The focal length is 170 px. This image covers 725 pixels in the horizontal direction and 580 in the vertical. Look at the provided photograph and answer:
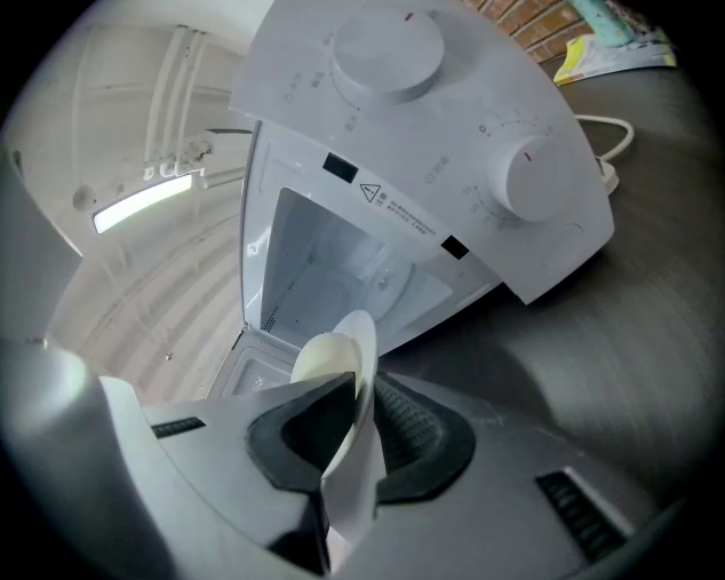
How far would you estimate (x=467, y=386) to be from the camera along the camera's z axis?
0.14 meters

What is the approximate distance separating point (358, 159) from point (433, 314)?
0.17m

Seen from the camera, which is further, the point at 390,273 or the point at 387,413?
the point at 390,273

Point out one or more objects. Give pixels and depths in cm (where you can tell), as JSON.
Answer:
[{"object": "plate", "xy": [351, 431], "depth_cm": 9.8}, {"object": "food", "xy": [323, 357]}]

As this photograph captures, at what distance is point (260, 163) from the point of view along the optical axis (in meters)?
0.10

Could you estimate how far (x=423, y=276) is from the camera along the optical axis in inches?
8.42

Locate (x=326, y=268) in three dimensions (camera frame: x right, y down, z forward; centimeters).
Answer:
(-10.4, -6.2, 48.8)

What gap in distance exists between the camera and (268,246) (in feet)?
0.52

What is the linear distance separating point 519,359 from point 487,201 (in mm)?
128

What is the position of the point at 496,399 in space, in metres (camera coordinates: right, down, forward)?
(0.110, 0.091, 0.106)

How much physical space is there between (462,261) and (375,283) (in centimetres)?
26.1

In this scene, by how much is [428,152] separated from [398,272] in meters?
0.24

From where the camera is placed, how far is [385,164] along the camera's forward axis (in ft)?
0.23

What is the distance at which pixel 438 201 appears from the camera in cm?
7.7

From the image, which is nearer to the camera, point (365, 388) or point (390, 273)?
point (365, 388)

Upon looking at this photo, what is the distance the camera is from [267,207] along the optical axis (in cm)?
12.8

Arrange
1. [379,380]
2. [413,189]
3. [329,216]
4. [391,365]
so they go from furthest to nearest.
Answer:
[329,216] > [391,365] > [379,380] > [413,189]

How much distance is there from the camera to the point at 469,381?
0.453ft
